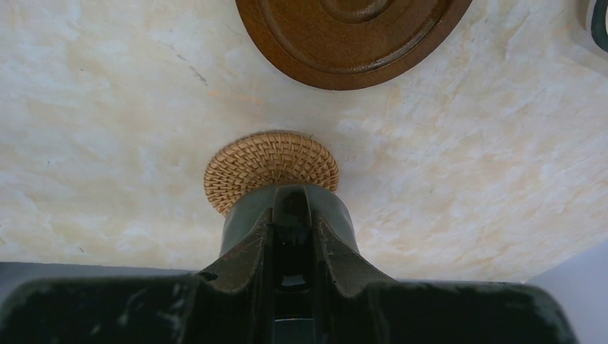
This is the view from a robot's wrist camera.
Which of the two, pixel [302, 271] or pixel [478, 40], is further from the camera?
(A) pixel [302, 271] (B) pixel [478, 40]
(B)
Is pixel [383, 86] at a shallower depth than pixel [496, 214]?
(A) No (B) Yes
(B)
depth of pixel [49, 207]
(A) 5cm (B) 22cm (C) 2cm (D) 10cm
(B)
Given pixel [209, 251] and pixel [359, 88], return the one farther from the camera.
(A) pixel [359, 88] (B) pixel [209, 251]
(B)
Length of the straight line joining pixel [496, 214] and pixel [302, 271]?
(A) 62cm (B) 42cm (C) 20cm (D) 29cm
(D)
